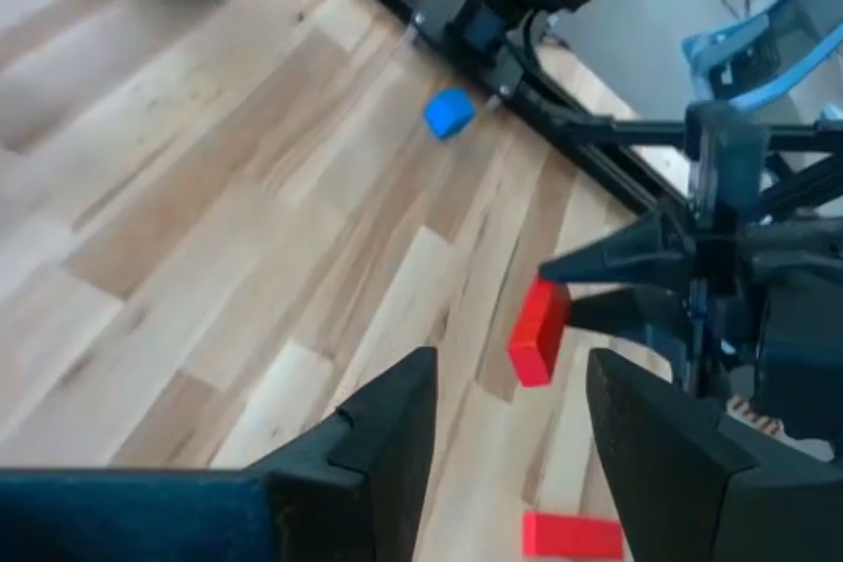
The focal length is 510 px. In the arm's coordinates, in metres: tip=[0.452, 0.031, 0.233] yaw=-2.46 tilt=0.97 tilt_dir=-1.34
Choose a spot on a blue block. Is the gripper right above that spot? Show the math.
Blue block: pixel (448, 114)
Where the gripper would land: (266, 489)
Offset right in the picture: about 0.093 m
Offset up in the picture: about 0.324 m
Picture right, in the arm's axes = (cos(yaw), sin(yaw)) = (cos(-2.46), sin(-2.46)) = (-0.777, -0.630)
Picture up, in the arm's axes = (-sin(yaw), cos(yaw)) = (0.630, -0.777)
Move = offset right * picture right + offset up * picture up = 0.093 * (-0.777, -0.630) + 0.324 * (0.630, -0.777) = (0.132, -0.310) m
Target = tip + move = (0.452, 0.031) + (0.132, -0.310) = (0.584, -0.279) m
Distance to move = sqrt(0.132^2 + (-0.310)^2) = 0.337 m
Lined up (within 0.02 m)? 0.337 >= 0.02, so no
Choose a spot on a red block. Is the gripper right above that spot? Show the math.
Red block: pixel (536, 341)
Where the gripper would land: (266, 489)
Offset right in the picture: about 0.069 m
Offset up in the picture: about 0.050 m
Picture right, in the arm's axes = (cos(yaw), sin(yaw)) = (cos(-2.46), sin(-2.46)) = (-0.777, -0.630)
Picture up, in the arm's axes = (-sin(yaw), cos(yaw)) = (0.630, -0.777)
Move = offset right * picture right + offset up * picture up = 0.069 * (-0.777, -0.630) + 0.050 * (0.630, -0.777) = (-0.022, -0.082) m
Target = tip + move = (0.452, 0.031) + (-0.022, -0.082) = (0.430, -0.051) m
Distance to move = sqrt((-0.022)^2 + (-0.082)^2) = 0.085 m
Lined up (within 0.02 m)? 0.085 >= 0.02, so no
